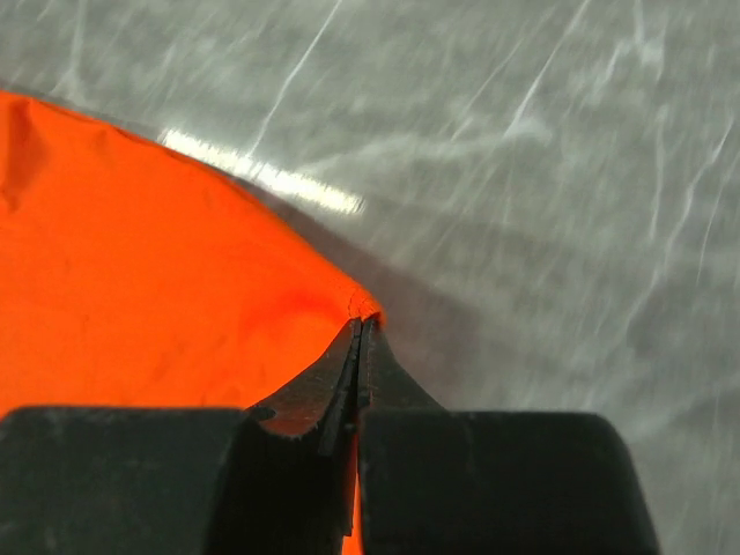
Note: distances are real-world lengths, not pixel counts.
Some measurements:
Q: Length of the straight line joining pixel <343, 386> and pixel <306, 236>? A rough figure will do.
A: ~18 cm
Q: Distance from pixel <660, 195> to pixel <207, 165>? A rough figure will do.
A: ~25 cm
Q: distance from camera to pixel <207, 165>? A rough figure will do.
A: ~27 cm
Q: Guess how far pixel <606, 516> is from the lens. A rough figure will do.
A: ~3 cm
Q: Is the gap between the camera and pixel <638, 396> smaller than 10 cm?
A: No
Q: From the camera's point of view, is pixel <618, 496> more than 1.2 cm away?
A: Yes
